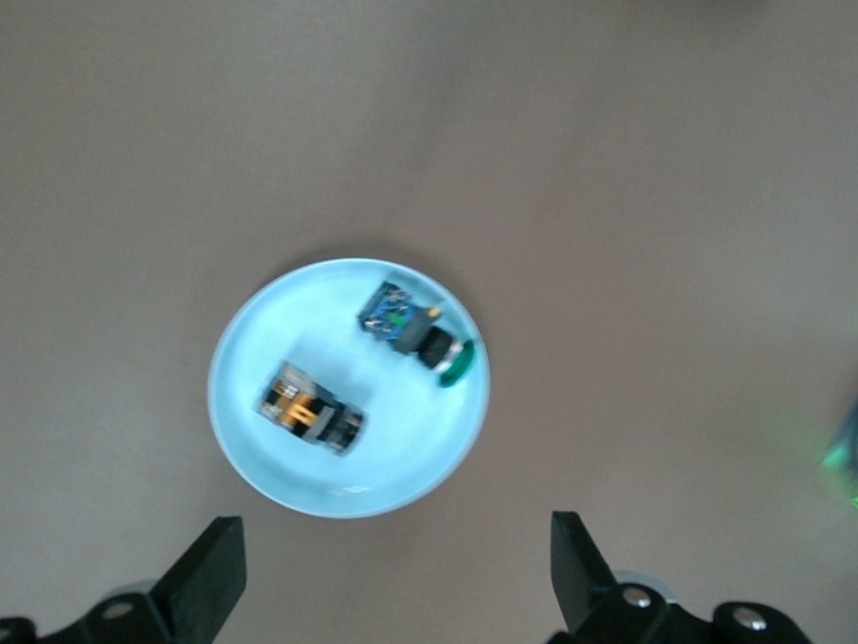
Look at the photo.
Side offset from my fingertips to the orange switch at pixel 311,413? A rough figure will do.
0.07 meters to the left
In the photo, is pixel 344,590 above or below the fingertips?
below
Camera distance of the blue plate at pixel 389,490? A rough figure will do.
~0.39 meters
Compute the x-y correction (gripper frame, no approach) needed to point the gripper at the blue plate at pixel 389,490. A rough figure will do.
0.02 meters to the left and 0.08 meters down
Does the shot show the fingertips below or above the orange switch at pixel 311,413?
below
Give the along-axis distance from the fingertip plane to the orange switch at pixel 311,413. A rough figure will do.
~0.16 meters
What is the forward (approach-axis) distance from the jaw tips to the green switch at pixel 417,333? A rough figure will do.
~0.18 meters
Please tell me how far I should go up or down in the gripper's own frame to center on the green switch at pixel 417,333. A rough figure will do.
0.04 meters up
